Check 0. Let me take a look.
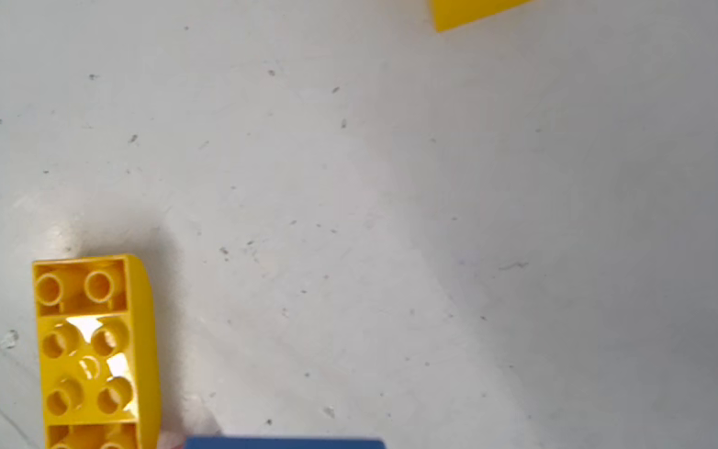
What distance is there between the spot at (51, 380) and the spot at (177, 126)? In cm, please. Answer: 8.3
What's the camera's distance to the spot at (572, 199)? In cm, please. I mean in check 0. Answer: 19.5
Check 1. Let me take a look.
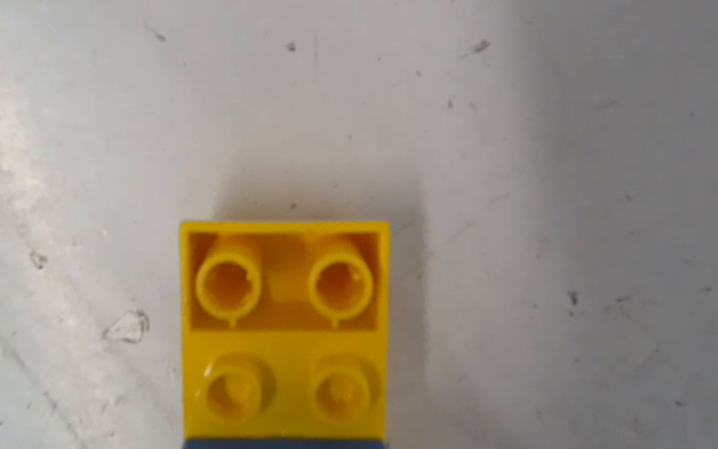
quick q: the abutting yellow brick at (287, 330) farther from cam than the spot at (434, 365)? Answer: nope
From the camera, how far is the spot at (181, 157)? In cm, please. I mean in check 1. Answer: 10.4
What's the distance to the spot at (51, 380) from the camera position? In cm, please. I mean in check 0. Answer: 18.1
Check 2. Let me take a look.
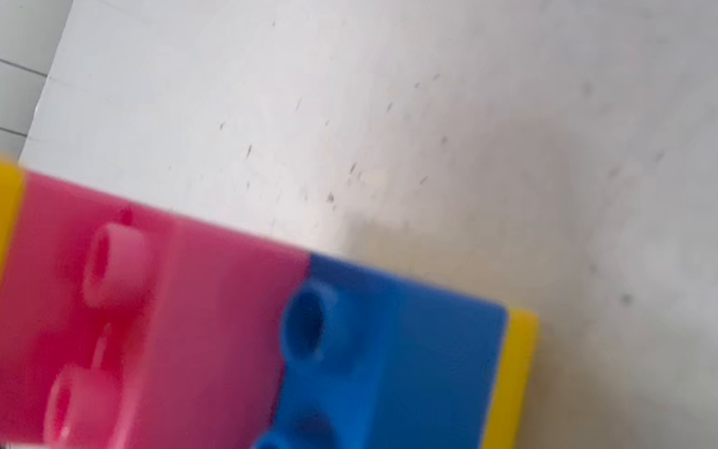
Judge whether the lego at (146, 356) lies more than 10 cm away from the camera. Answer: nope
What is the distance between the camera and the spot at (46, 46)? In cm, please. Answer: 53.9
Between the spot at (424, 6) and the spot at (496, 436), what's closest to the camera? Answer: spot at (496, 436)
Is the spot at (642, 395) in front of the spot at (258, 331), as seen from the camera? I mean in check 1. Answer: nope
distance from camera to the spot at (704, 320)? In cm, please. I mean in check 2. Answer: 7.8
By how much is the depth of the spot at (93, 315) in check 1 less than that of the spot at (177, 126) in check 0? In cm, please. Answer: 8.7
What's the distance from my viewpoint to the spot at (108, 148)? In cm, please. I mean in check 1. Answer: 10.2
